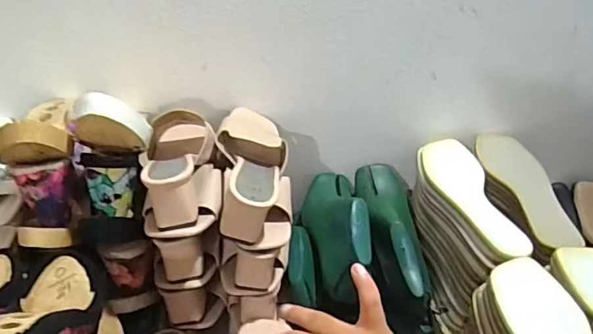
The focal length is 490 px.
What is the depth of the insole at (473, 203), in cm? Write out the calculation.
Edges: (429, 143), (526, 256)
Physical size ≈ 20.1 cm
Size in pixels = √((526 - 429)² + (256 - 143)²) = 149 px
Distance = focal length × physical size / size in pixels = 490 × 20.1 / 149 = 66.1 cm
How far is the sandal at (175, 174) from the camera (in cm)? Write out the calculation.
Edges: (175, 109), (184, 237)
Physical size ≈ 16.1 cm
Size in pixels = √((184 - 175)² + (237 - 109)²) = 128 px
Distance = focal length × physical size / size in pixels = 490 × 16.1 / 128 = 61.6 cm
